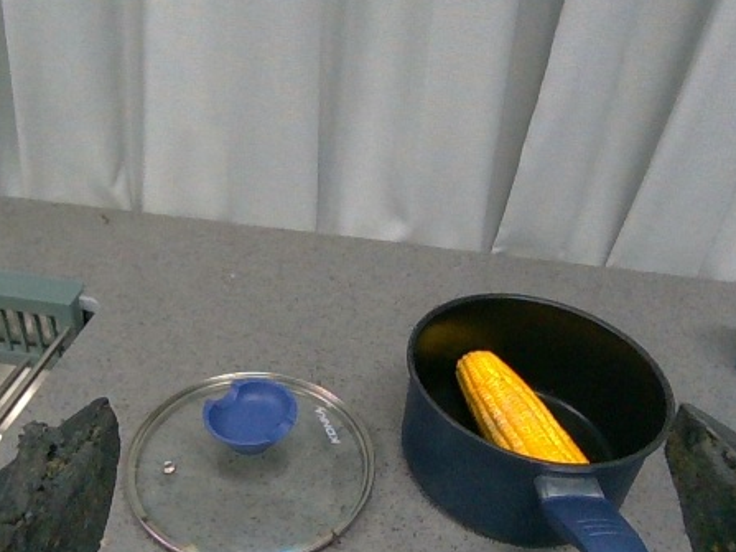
what is distance of the surface at (x=10, y=356) to the camera
approximately 24.7 inches
What distance separates the surface at (x=25, y=523) from the camera?
approximately 2.7 inches
Where along the depth axis is the surface at (x=717, y=119), counting from the camera?
approximately 24.9 inches
